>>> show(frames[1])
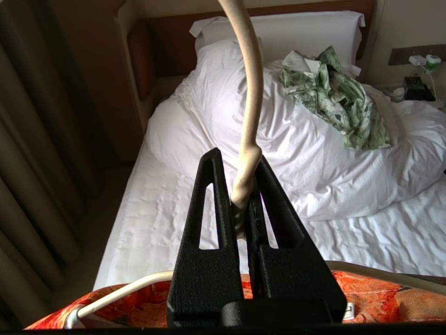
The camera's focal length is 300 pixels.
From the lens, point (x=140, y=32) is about 1.41 m away.
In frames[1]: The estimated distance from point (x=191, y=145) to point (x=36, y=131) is 0.99 m.
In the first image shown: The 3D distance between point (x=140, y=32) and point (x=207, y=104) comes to 0.64 m.
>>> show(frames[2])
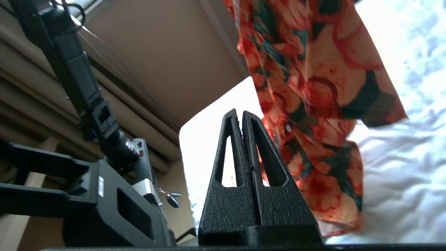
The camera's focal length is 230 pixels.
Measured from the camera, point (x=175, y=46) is 1.52 m away.
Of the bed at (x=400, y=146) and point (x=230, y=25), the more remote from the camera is point (x=230, y=25).
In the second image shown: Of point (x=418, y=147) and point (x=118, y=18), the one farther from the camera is point (x=118, y=18).
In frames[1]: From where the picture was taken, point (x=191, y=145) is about 1.14 m away.
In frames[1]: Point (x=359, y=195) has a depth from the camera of 0.95 m.
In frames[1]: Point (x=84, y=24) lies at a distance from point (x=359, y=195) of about 1.49 m.
